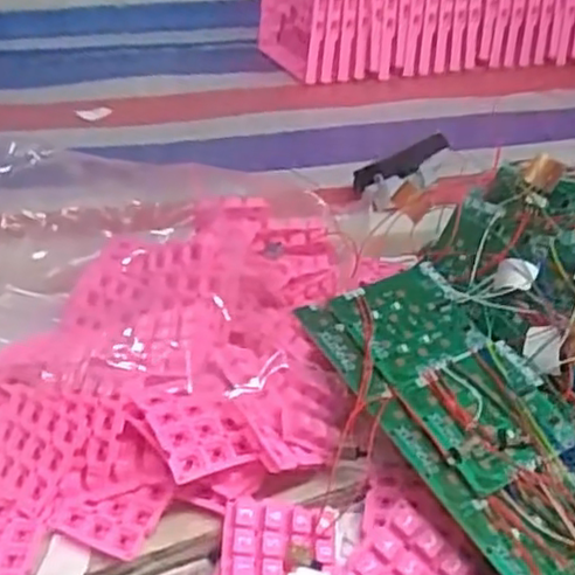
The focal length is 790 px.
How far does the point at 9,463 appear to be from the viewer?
0.42 metres

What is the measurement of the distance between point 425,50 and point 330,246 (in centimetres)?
38.8

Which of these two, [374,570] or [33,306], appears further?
[33,306]

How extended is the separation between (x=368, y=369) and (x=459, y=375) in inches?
1.95

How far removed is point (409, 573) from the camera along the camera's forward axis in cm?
38.3

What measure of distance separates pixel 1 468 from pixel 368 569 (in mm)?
194

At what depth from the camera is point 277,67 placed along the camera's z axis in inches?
33.76

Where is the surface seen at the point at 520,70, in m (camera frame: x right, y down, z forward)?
(0.259, -0.240, 0.850)

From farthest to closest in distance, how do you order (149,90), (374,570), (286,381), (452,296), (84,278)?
(149,90), (84,278), (452,296), (286,381), (374,570)

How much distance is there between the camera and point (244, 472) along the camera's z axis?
414 mm

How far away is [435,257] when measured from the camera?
496 mm

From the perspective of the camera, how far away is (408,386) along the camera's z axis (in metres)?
0.42

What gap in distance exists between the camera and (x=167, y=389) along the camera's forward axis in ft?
1.38

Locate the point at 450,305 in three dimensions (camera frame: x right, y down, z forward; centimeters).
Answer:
(9.7, 1.1, 46.8)

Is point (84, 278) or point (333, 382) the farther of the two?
point (84, 278)

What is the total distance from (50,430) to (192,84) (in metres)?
0.49

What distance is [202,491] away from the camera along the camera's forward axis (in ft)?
1.35

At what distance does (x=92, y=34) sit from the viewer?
85.1 centimetres

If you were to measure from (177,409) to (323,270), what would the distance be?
6.28 inches

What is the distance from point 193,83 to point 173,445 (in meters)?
0.52

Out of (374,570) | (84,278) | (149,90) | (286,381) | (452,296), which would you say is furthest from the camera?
(149,90)

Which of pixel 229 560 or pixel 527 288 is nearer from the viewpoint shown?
pixel 229 560

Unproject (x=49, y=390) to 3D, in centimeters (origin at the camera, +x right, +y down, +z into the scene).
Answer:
(-12.6, 5.4, 43.2)
